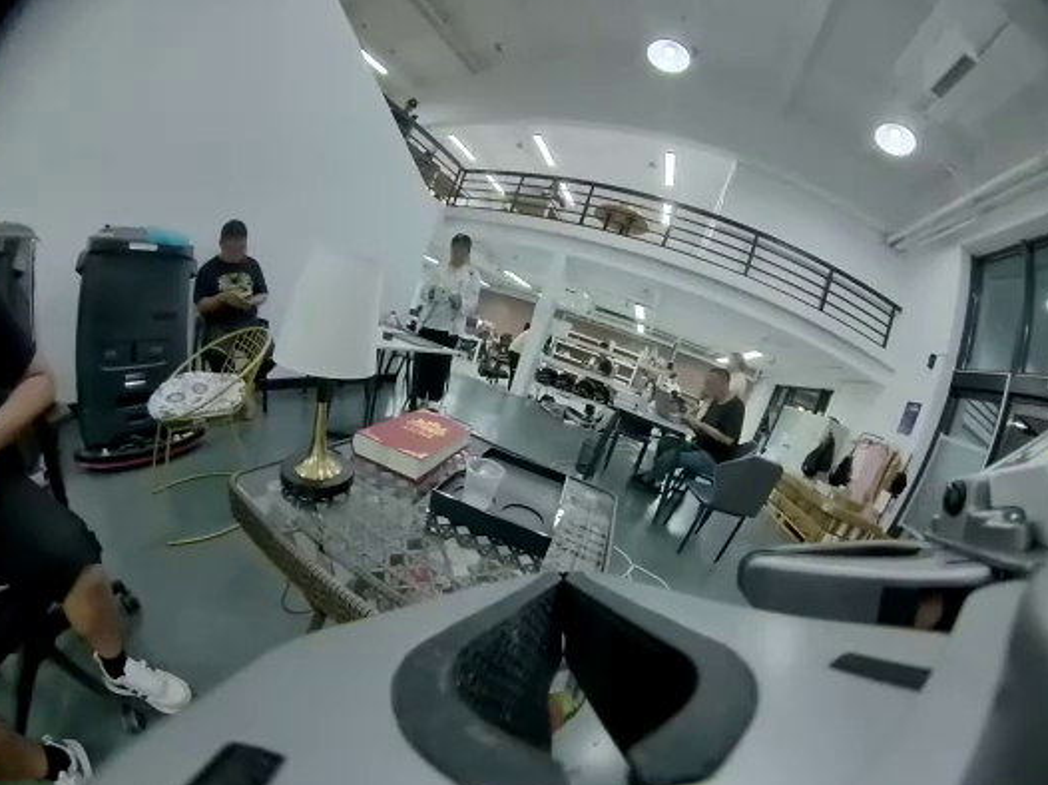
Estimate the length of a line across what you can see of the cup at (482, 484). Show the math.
Physical size ≈ 8.9 cm
Edge pixels: (480, 509), (486, 459)
Size in pixels = sqrt((486 - 480)^2 + (509 - 459)^2) = 50 px
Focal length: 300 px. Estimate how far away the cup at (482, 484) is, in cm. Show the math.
Depth = focal length * physical size / size in pixels = 300 * 8.9 / 50 = 53.4 cm
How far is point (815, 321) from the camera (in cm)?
327.8
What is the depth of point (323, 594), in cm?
29.7
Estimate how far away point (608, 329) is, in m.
4.991
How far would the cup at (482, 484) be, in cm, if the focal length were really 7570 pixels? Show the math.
Depth = focal length * physical size / size in pixels = 7570 * 8.9 / 50 = 1347.5 cm
